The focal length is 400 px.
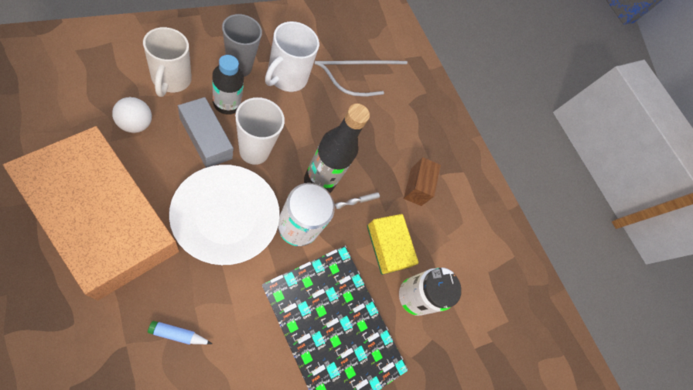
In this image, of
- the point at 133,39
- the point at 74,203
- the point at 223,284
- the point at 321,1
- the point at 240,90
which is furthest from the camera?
the point at 321,1

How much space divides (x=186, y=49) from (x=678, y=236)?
81.10 inches

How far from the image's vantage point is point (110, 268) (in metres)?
0.527

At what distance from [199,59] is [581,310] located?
5.730 feet

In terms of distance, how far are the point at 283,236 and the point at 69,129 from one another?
0.385m

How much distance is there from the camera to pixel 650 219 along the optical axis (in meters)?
1.806

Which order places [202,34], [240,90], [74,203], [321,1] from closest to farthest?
[74,203], [240,90], [202,34], [321,1]

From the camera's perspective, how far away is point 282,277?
2.101 ft

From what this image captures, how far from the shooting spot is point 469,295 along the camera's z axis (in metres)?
0.740

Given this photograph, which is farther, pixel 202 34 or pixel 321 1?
pixel 321 1

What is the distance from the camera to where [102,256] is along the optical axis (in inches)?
20.84

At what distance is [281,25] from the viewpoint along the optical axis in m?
0.718

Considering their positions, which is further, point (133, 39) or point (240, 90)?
point (133, 39)

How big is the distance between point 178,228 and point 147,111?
0.658ft

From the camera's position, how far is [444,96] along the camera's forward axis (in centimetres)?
90.8

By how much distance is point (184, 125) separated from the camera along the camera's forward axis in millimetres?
690

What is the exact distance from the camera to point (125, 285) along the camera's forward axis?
0.582 meters

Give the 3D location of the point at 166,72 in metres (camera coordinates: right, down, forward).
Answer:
(-0.302, -0.206, 0.664)

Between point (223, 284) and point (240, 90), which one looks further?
point (240, 90)

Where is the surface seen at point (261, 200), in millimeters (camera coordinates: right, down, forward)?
(-146, 9, 679)

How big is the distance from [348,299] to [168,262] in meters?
0.290

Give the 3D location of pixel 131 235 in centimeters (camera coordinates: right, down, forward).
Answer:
(-29.8, 5.6, 54.9)

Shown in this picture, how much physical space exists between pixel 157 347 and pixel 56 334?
0.129 m
